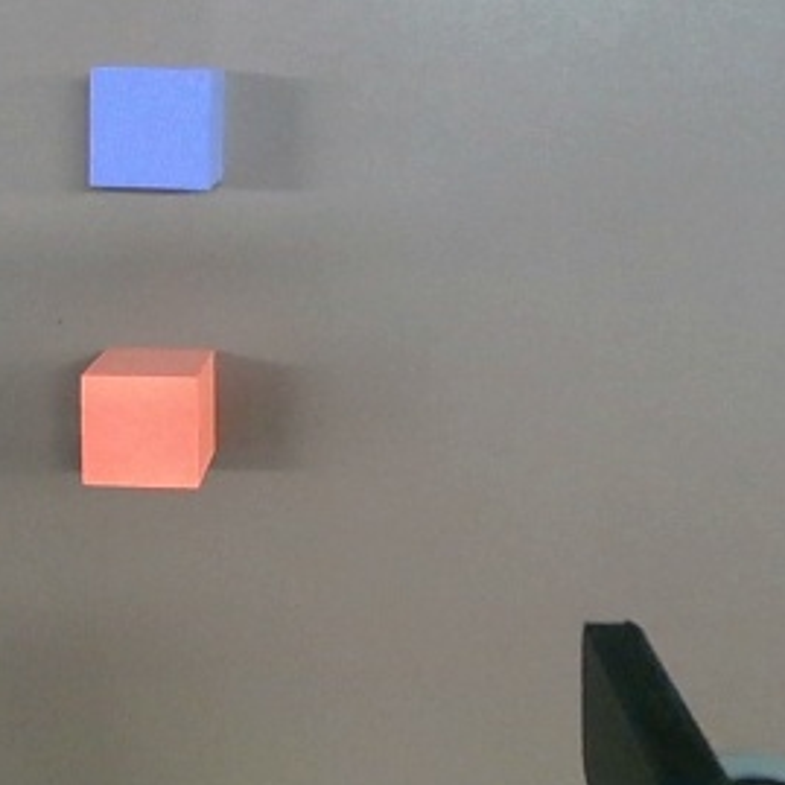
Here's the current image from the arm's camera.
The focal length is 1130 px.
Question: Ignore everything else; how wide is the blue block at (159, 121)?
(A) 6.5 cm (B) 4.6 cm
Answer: (A)

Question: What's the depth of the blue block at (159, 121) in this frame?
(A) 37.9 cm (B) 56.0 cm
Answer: (B)

